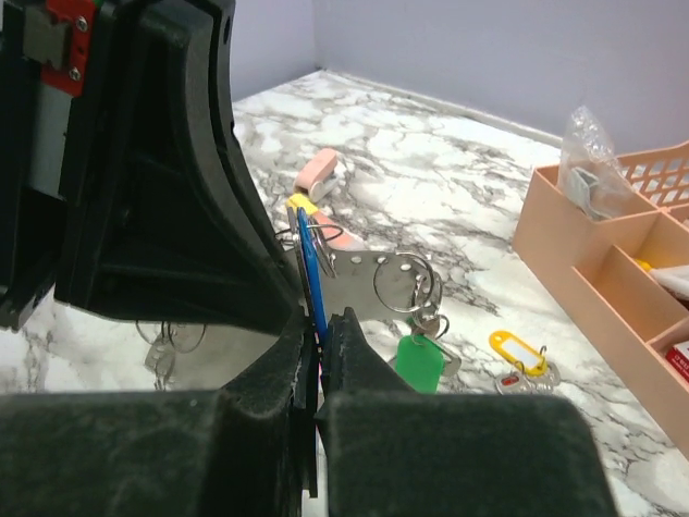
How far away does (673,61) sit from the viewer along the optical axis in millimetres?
483

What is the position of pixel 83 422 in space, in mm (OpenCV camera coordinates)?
(-21, 13, 33)

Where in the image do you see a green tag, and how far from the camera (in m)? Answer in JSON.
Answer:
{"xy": [419, 362], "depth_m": 0.185}

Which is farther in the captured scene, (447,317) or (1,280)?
(447,317)

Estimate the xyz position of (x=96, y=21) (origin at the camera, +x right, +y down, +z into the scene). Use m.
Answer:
(-0.047, -0.045, 0.081)

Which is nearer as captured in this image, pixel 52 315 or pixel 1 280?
pixel 1 280

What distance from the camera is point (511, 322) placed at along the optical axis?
0.361 m

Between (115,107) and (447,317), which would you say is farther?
(447,317)

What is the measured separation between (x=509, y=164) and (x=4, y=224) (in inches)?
21.61

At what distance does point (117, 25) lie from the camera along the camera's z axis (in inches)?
3.26

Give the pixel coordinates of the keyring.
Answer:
(425, 307)

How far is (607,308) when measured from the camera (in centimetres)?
31.9

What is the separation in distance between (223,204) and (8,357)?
339mm

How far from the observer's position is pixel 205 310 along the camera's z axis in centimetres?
16.0

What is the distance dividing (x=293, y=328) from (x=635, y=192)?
35.2cm

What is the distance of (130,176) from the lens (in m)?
0.115

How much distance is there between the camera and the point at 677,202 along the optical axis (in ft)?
1.419

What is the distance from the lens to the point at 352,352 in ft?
0.326

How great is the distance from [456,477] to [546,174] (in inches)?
15.76
